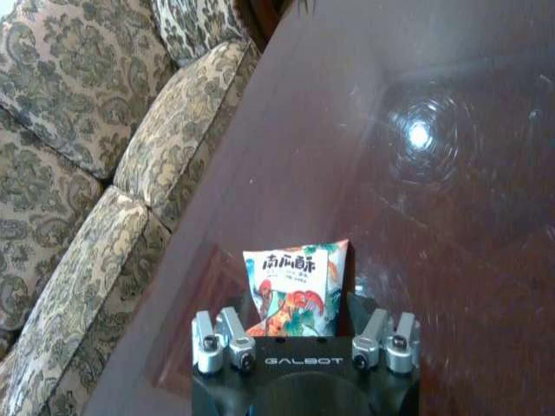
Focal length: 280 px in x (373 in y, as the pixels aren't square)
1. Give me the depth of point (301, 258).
0.229 meters.
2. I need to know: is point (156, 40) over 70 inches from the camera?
No.
